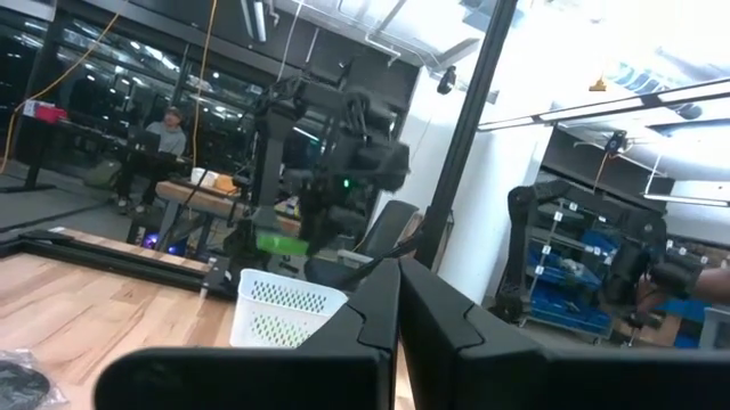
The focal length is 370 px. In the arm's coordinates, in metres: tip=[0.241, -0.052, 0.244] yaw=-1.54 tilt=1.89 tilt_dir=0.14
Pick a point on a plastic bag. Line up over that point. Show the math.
Plastic bag: pixel (29, 391)
Where the gripper would land: below the image
Offset right in the image ≈ -0.271 m
Offset up in the image ≈ 0.238 m
Image right, in the arm's axes = (cos(yaw), sin(yaw)) = (cos(-1.54), sin(-1.54)) = (0.031, -1.000)
Image up, in the arm's axes = (-sin(yaw), cos(yaw)) = (1.000, 0.031)
Move = offset right * image right + offset up * image up = -0.271 * (0.031, -1.000) + 0.238 * (1.000, 0.031) = (0.230, 0.278) m
Goal = tip + move = (0.241, -0.052) + (0.230, 0.278) = (0.471, 0.226) m
Distance to move = sqrt(0.230^2 + 0.278^2) = 0.361 m
Lined up before moving (within 0.02 m)? 0.361 >= 0.02, so no
